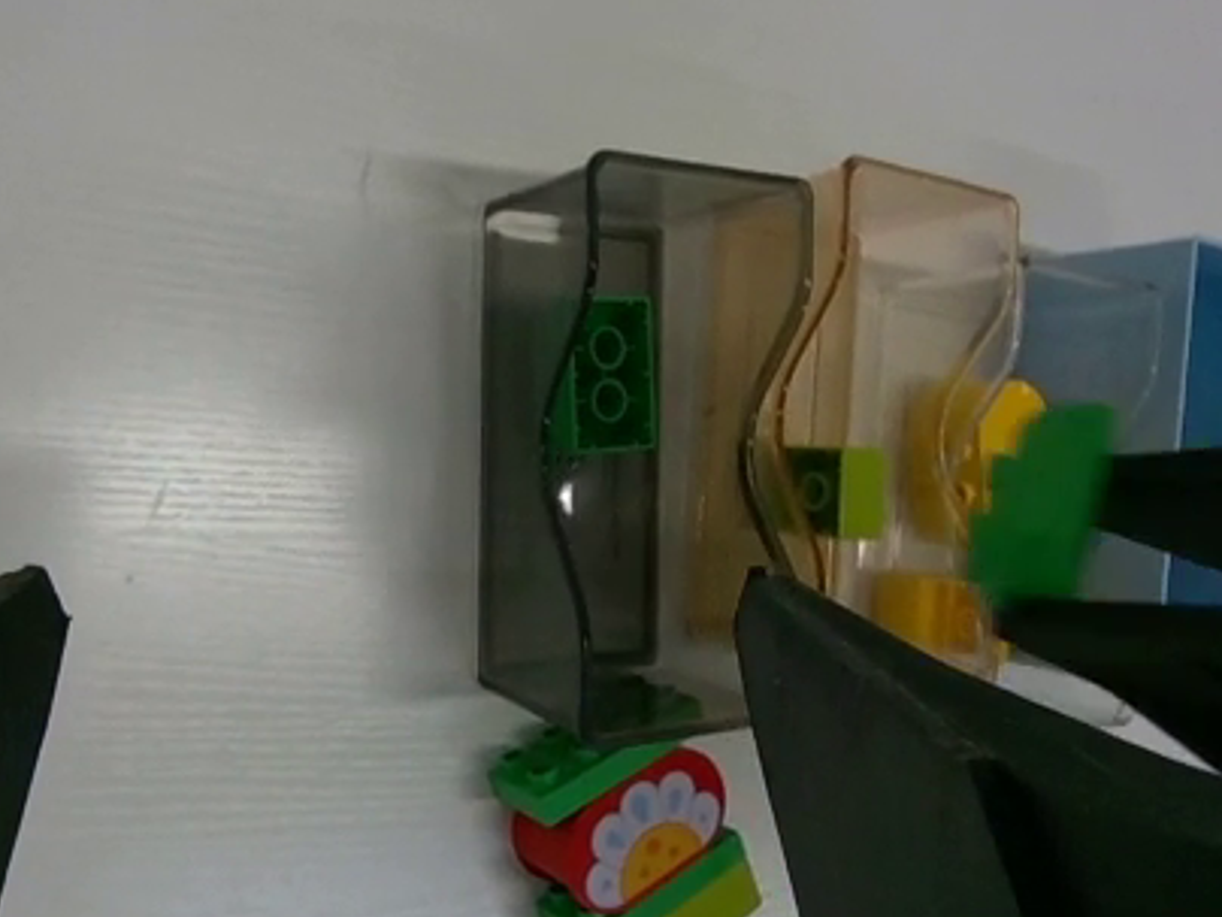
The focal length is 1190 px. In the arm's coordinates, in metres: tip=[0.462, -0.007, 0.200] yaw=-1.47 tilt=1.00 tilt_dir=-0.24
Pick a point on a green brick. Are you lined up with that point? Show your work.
Green brick: pixel (545, 779)
Where the gripper would land if lowered straight down: (90, 549)
Error right in the picture ≈ 0.128 m
Error up in the picture ≈ -0.071 m
Picture right, in the arm's axes = (cos(yaw), sin(yaw)) = (cos(-1.47), sin(-1.47)) = (0.101, -0.995)
Picture up, in the arm's axes = (-sin(yaw), cos(yaw)) = (0.995, 0.101)
Move = error right · picture right + error up · picture up = 0.128 · (0.101, -0.995) + (-0.071) · (0.995, 0.101) = (-0.058, -0.135) m
New position = tip + move = (0.462, -0.007) + (-0.058, -0.135) = (0.404, -0.142) m
Distance to move = √((-0.058)² + (-0.135)²) = 0.147 m
Lined up (within 0.02 m)? 0.147 ≥ 0.02, so no
